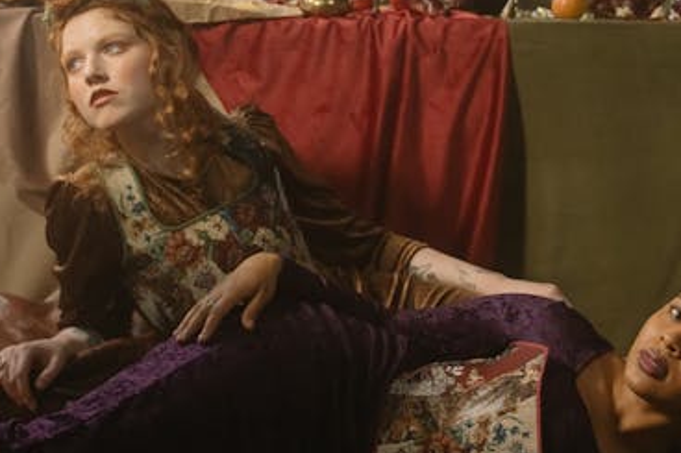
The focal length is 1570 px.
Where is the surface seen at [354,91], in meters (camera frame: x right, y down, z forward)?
(0.03, -0.26, 3.08)

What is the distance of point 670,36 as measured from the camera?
10.6 feet

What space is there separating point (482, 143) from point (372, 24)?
0.32 meters

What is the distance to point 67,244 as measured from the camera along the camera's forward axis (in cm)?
264

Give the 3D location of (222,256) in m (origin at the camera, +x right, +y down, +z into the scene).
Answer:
(-0.20, 0.05, 2.66)

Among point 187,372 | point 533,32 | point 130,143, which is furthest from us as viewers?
point 533,32

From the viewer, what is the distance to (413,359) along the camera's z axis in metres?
2.43

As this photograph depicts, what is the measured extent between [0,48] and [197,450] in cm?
120

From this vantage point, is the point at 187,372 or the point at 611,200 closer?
the point at 187,372

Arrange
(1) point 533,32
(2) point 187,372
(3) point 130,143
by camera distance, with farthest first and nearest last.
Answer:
(1) point 533,32
(3) point 130,143
(2) point 187,372

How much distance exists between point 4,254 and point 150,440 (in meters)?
1.13

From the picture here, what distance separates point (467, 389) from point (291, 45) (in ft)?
3.23

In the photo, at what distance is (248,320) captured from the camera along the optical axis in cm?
231

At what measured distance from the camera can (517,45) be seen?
319cm

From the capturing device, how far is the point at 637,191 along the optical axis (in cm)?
321

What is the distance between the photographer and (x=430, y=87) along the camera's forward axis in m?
3.14

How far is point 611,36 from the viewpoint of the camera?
3.21 metres

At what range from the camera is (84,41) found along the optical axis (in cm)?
268

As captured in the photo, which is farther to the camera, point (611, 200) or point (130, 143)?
point (611, 200)

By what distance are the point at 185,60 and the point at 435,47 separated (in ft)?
2.01

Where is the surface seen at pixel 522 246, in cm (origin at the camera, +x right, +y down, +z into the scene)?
(37, 4, 322)

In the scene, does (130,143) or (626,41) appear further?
(626,41)

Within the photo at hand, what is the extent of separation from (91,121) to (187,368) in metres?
0.59
